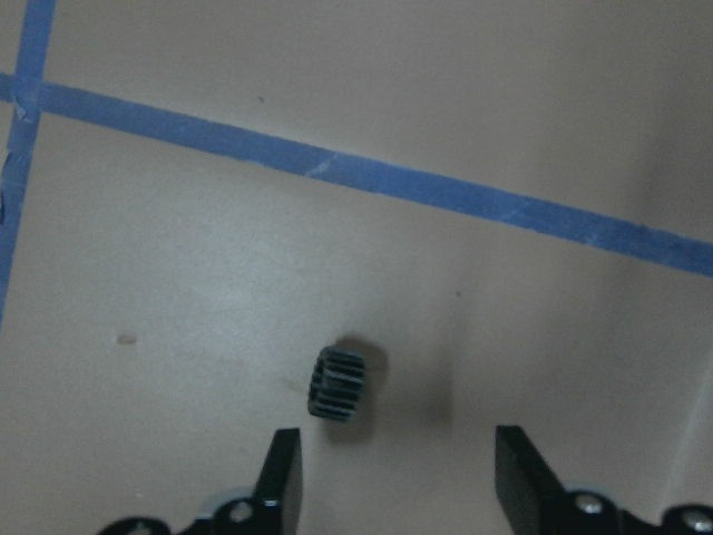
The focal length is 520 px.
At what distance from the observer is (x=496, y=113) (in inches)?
6.32

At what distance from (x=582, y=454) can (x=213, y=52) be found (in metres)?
0.177

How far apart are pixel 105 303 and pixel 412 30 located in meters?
0.137

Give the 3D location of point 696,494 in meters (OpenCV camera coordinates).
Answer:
(0.109, 0.072, 0.165)

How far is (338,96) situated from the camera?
165 millimetres

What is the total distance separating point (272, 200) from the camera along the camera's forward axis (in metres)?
0.171

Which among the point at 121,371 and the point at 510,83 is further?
the point at 121,371

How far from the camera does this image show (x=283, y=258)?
172 mm

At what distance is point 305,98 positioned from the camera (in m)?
0.167

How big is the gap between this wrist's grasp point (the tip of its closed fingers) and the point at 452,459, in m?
0.023

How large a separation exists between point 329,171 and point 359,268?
3.3 cm

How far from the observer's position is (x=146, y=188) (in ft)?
0.573

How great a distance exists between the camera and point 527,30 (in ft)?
0.516

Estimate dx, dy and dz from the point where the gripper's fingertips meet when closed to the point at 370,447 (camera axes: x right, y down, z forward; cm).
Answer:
(-0.8, 0.2, 1.4)

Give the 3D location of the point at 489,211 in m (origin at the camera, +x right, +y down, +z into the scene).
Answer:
(0.041, -0.018, 0.163)

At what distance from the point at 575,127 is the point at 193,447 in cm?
16.5

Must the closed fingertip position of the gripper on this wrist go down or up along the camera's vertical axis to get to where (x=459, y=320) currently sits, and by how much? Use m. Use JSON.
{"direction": "up", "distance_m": 0.041}

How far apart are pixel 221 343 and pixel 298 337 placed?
27 millimetres

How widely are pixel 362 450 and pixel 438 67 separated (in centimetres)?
12.7

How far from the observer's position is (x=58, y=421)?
185 millimetres

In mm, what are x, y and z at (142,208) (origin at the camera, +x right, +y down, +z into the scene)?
(-73, -21, 176)

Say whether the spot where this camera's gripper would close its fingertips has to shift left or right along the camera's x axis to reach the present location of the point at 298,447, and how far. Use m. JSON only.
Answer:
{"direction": "left", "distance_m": 0.029}

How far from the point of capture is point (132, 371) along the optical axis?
0.594 feet
